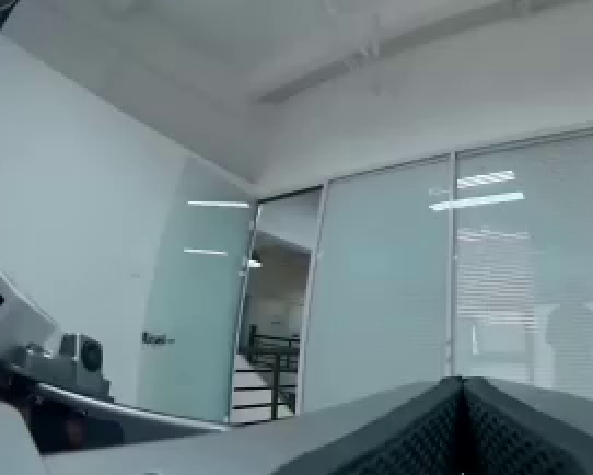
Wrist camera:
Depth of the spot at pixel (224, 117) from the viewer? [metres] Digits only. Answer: 2.86
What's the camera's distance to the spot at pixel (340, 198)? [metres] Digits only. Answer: 2.18
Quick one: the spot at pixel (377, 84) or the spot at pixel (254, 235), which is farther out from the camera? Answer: spot at pixel (254, 235)
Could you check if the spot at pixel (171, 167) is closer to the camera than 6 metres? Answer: Yes.
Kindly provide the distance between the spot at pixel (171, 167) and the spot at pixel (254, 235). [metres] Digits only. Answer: 0.78
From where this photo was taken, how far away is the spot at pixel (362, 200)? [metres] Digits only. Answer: 2.05
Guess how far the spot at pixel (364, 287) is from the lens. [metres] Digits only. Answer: 1.87
